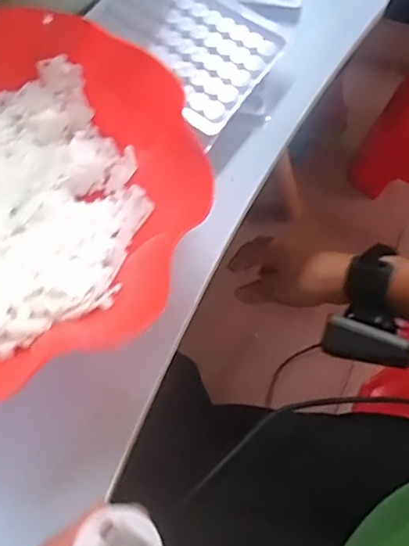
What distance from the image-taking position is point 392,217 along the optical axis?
47.24 inches

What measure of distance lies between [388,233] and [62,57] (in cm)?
96.7

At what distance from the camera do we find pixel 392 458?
0.45m

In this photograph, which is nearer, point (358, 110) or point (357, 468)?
point (357, 468)

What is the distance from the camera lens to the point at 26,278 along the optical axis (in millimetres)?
319

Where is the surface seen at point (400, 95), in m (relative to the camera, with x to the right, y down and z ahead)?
(0.303, -0.275, 0.880)

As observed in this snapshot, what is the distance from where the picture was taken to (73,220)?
343 mm

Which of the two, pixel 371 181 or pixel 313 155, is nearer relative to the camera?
pixel 371 181

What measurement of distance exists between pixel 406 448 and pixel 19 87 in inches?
15.29

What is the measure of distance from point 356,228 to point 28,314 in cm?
97.0

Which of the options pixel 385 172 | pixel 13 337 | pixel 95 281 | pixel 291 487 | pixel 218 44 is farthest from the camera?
pixel 385 172

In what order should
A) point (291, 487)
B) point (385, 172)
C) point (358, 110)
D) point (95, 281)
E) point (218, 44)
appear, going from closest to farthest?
point (95, 281) < point (218, 44) < point (291, 487) < point (385, 172) < point (358, 110)

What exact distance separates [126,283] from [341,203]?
959 millimetres

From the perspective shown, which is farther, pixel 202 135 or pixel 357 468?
pixel 357 468

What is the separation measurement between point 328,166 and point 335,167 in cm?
1.5

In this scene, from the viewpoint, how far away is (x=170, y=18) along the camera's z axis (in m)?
0.39

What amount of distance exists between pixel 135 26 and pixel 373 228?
895 mm

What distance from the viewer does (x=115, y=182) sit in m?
0.36

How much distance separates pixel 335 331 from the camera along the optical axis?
489 mm

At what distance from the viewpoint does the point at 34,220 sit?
13.27 inches

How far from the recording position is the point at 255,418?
1.754 feet

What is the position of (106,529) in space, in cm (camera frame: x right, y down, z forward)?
(-3.7, 9.6, 22.6)

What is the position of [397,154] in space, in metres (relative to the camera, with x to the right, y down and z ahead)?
(0.333, -0.205, 0.986)
